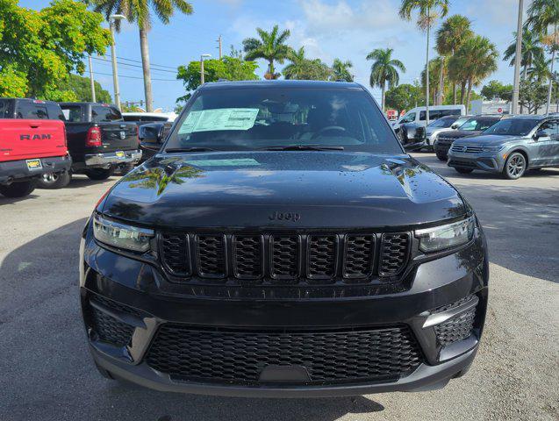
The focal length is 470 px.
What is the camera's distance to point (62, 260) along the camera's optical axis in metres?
5.11

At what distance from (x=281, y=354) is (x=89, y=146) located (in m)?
9.83

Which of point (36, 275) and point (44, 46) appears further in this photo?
point (44, 46)

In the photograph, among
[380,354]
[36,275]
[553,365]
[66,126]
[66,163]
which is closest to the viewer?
[380,354]

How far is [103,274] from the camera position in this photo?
2053 mm

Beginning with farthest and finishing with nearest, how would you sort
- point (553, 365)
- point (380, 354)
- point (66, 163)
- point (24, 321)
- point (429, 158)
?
1. point (429, 158)
2. point (66, 163)
3. point (24, 321)
4. point (553, 365)
5. point (380, 354)

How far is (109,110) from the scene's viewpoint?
12383 mm

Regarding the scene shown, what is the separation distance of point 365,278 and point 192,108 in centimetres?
229

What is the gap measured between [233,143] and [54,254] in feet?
10.6

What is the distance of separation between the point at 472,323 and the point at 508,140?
11.9 metres

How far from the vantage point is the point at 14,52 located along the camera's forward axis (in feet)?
54.6

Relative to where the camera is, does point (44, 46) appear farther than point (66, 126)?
Yes

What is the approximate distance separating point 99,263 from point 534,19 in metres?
43.3

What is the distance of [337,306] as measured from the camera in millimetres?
1872

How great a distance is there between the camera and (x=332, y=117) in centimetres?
348

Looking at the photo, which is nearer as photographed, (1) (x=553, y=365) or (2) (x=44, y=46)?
(1) (x=553, y=365)

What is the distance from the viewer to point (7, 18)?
15742 mm

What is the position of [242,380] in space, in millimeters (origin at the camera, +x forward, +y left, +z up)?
(1950, 153, -707)

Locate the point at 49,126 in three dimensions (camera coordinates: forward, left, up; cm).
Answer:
(867, 426, 155)

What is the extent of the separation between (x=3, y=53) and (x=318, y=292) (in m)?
18.4

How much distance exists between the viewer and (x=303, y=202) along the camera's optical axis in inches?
78.1

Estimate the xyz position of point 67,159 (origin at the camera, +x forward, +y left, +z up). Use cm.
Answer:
(923, 418, 101)

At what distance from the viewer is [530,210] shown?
8258mm
